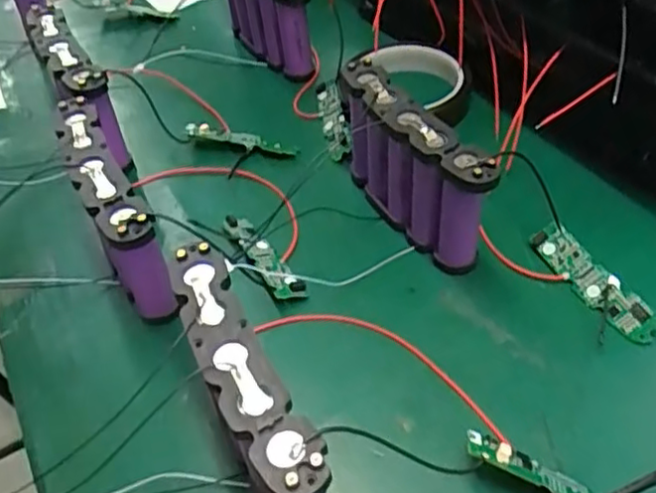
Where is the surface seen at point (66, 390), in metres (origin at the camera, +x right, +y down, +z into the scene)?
(-0.135, 0.074, 0.354)

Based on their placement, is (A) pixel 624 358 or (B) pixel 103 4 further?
(B) pixel 103 4

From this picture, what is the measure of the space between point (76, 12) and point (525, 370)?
1.763 ft

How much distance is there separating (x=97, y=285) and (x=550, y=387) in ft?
0.829

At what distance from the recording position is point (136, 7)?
0.620 metres

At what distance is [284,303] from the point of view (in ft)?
1.192

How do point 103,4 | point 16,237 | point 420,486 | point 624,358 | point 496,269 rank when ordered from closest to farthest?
point 420,486
point 624,358
point 496,269
point 16,237
point 103,4

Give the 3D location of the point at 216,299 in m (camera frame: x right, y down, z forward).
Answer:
(-0.046, 0.022, 0.279)

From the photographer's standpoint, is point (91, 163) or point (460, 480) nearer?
point (460, 480)

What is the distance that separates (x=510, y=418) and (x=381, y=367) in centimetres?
6.6

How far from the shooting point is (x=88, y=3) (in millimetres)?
633

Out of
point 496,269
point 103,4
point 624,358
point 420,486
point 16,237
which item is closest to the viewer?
point 420,486

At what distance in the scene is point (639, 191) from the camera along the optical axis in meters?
0.402

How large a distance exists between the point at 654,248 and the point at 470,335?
120 mm

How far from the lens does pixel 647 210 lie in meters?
0.393

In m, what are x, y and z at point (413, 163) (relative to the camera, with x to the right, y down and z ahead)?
(0.045, -0.043, 0.346)

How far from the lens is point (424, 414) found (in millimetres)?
315

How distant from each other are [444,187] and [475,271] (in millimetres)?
60

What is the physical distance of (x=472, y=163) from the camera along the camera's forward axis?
0.323 m

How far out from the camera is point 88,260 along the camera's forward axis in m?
0.412

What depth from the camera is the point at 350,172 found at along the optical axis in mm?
440

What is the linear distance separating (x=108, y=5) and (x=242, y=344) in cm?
48.3

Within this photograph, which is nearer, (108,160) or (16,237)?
(108,160)
